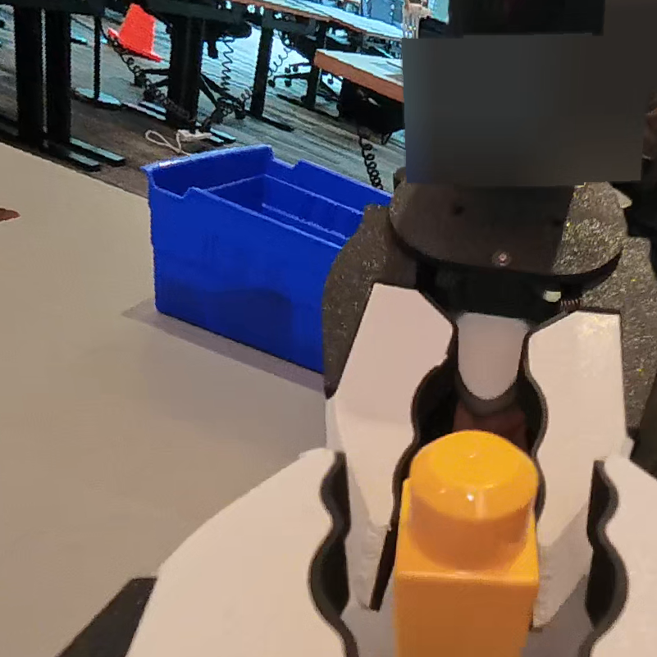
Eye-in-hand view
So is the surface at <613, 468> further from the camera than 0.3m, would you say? no
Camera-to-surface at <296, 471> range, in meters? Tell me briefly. The surface at <296, 471> lies at roughly 0.12m from the camera.
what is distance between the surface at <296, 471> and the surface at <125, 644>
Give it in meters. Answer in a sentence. A string stretched from the surface at <296, 471> to the surface at <125, 644> would measure 0.04m.
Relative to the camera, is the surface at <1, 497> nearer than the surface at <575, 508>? no
